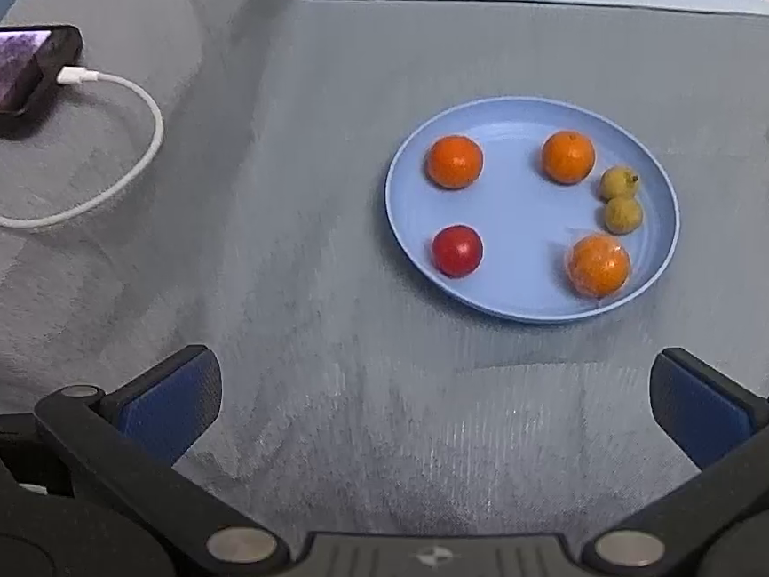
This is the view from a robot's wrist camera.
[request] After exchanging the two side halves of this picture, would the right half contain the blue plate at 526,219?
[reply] No.
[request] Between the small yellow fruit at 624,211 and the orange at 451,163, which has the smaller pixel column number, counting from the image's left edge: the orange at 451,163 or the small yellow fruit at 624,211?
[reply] The orange.
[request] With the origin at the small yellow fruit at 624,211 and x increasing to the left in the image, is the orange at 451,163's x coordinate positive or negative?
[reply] Positive.
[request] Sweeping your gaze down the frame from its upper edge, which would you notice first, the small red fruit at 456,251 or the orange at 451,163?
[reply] The orange.
